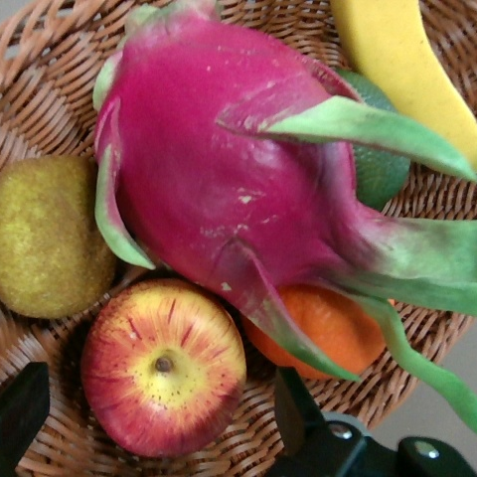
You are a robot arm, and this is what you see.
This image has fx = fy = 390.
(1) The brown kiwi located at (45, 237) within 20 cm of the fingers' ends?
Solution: Yes.
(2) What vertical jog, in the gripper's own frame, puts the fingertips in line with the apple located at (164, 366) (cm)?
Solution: Up 1.5 cm.
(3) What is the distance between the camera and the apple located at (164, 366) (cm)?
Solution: Approx. 15.2 cm.
